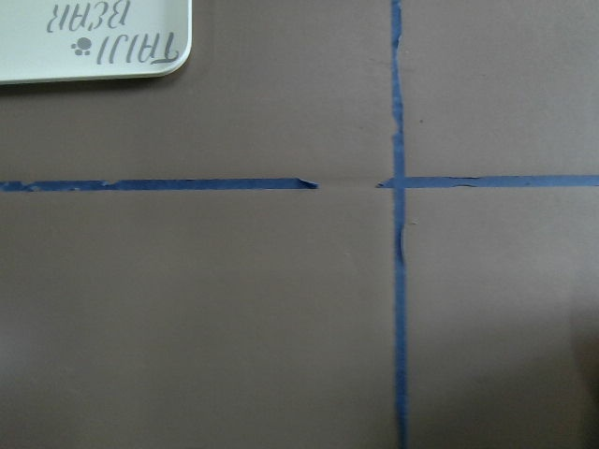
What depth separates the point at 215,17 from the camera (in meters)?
0.419

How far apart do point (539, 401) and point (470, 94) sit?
0.276 metres

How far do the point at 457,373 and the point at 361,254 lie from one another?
0.420 ft

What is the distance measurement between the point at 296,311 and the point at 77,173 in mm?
239

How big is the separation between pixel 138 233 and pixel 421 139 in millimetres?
271

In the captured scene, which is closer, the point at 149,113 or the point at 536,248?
the point at 536,248

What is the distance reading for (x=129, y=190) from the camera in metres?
0.398

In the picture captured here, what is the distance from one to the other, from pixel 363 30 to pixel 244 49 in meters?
0.115

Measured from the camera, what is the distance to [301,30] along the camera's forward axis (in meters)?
0.414

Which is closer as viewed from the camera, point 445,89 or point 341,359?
point 341,359

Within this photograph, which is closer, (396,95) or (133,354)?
(133,354)

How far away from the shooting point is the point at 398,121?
0.398 meters

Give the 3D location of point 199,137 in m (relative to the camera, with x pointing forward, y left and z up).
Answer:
(0.402, 0.094, 0.079)

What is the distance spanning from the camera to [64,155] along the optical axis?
40.4 cm

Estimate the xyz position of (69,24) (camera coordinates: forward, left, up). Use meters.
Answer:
(0.421, 0.225, 0.194)

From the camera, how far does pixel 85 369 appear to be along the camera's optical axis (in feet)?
1.237

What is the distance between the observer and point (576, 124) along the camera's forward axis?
39.3 centimetres

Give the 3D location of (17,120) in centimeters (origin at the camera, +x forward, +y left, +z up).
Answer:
(41.0, 27.0, 9.8)

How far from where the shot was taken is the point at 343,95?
0.404 metres

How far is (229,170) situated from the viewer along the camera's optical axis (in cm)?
39.7

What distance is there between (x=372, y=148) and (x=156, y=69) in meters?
0.216
